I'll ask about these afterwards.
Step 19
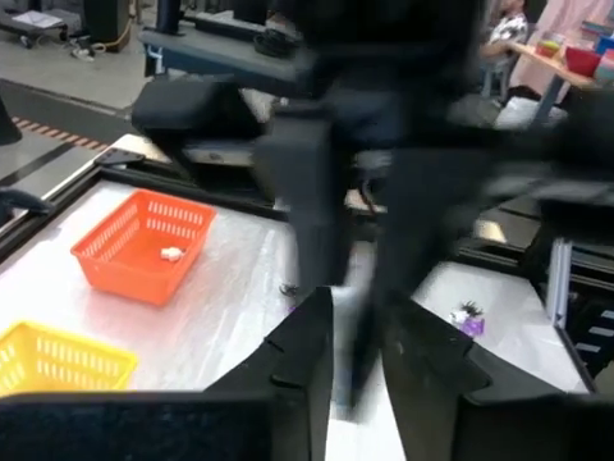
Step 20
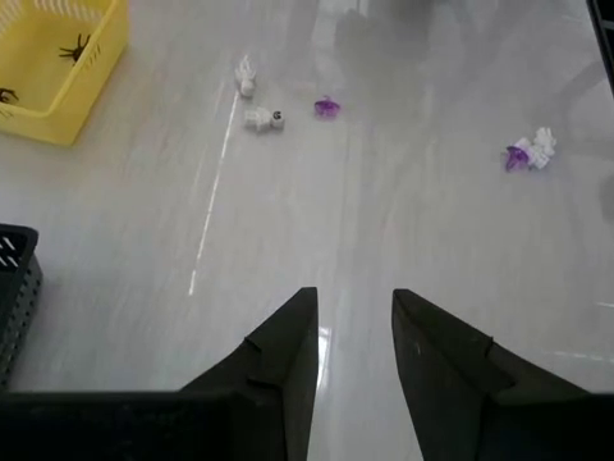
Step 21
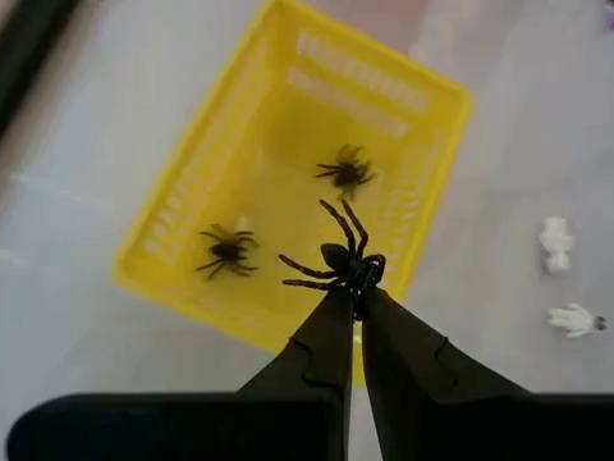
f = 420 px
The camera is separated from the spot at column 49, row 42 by 231 mm.
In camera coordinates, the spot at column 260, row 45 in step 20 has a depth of 403 mm.
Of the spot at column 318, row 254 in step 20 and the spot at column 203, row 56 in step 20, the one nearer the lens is the spot at column 318, row 254 in step 20.
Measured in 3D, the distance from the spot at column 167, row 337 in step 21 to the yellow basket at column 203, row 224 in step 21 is 60 mm.
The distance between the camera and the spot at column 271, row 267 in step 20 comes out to 316 mm.
